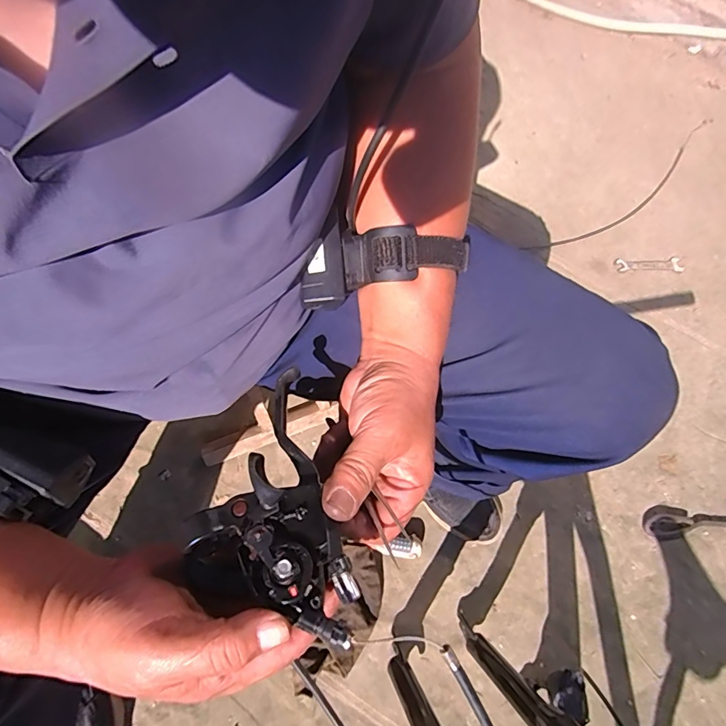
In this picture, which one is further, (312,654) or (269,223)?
(312,654)

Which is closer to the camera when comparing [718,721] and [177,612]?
[177,612]

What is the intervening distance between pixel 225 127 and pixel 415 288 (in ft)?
0.526

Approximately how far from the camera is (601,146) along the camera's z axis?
112.5 cm

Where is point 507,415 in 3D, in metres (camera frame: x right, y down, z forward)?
(0.108, 0.040, 0.333)

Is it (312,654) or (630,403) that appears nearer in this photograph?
(630,403)

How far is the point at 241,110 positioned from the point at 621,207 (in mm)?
1083

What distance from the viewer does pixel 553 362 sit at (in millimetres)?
308

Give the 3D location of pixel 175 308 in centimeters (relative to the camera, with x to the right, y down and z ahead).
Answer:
(-9.6, -2.8, 23.1)

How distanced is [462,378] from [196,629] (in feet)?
0.767

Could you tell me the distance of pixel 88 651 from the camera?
0.204m

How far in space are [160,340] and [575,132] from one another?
4.027ft

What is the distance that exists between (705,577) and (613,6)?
146.1 cm

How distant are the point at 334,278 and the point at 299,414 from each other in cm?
46.2

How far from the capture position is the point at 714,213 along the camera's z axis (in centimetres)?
105.4

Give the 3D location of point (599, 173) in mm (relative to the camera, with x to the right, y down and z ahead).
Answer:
(560, -448, 1072)

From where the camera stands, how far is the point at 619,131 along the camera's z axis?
45.11 inches

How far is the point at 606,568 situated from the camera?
0.714m

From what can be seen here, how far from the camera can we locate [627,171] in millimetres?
1080

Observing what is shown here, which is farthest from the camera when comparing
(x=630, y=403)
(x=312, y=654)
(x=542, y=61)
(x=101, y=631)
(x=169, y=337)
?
(x=542, y=61)

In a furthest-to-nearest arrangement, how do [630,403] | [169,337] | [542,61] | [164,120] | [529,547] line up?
[542,61] → [529,547] → [630,403] → [169,337] → [164,120]

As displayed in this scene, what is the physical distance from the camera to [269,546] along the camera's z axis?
23.1 cm

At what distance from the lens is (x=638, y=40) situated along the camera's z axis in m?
1.261
